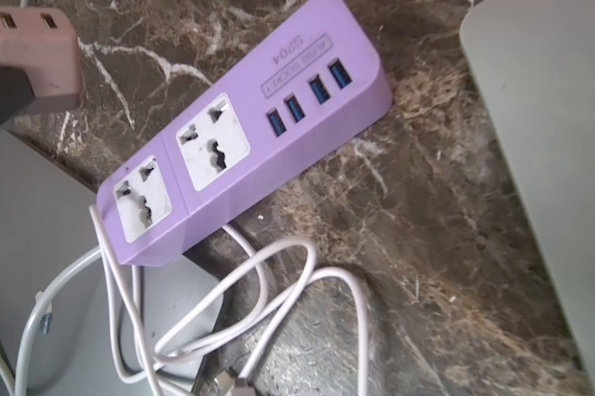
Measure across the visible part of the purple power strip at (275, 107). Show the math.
Actual span ≈ 15.6 cm
Opposite edges: (106, 226), (370, 41)
Span in pixels = √((370 − 106)² + (226 − 41)²) = 322 px
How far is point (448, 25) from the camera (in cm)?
15.2
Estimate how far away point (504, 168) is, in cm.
13.8
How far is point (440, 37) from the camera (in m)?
0.15
